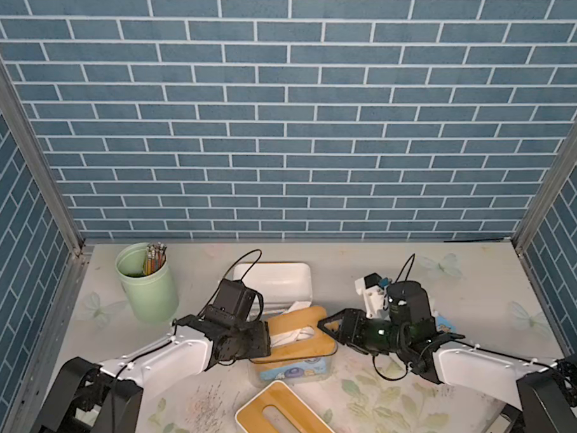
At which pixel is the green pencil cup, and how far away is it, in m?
(153, 297), 1.019 m
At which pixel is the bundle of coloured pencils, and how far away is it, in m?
(155, 254), 0.958 m
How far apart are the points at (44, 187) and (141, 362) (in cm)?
74.4
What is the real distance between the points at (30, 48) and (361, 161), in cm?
70.8
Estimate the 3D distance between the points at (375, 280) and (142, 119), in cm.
59.6
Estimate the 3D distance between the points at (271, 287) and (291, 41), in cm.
53.9
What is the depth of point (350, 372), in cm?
99.2
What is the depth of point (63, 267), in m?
1.227
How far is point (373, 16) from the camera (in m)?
0.842
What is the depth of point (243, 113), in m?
0.986
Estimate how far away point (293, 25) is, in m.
0.853
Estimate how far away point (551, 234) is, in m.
1.150
